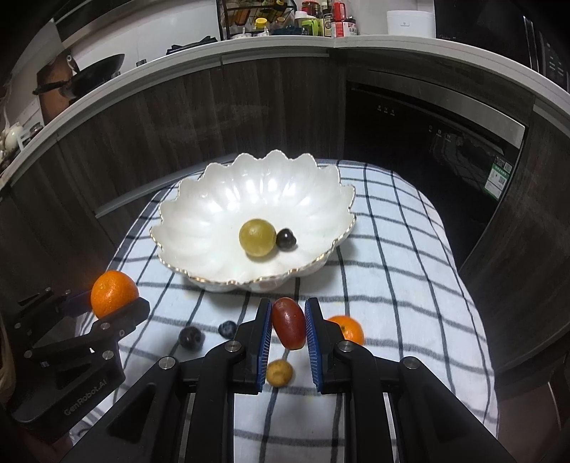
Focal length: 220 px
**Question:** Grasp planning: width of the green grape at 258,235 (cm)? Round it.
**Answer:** 5

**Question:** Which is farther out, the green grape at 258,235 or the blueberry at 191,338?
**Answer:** green grape

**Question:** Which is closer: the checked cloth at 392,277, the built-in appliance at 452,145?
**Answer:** checked cloth

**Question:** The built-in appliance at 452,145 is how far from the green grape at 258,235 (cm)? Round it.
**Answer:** 46

